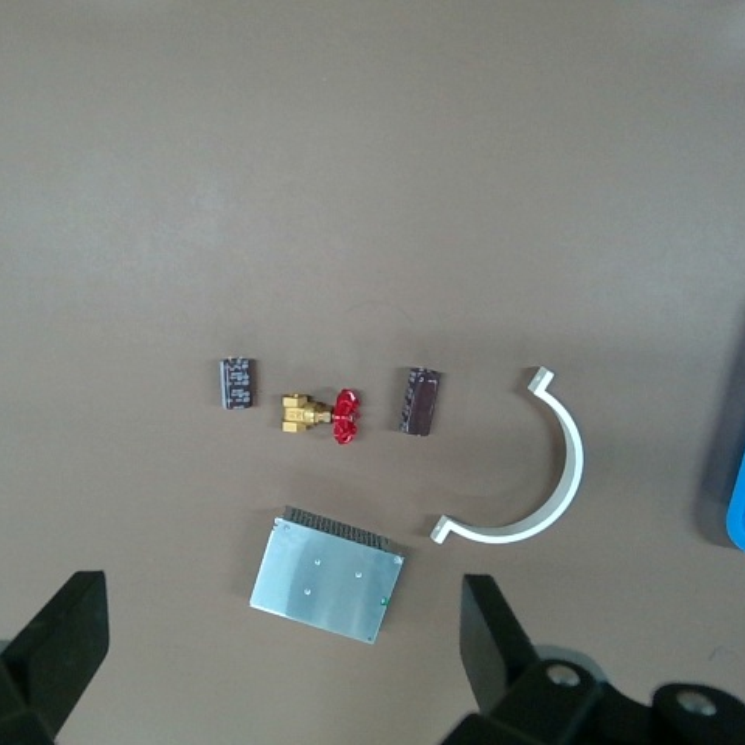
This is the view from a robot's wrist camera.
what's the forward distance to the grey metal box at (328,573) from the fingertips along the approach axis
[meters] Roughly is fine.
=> approximately 0.41 meters
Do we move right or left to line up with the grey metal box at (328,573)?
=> right
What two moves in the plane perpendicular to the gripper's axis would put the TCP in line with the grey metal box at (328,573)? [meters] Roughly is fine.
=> right 0.02 meters, then down 0.16 meters
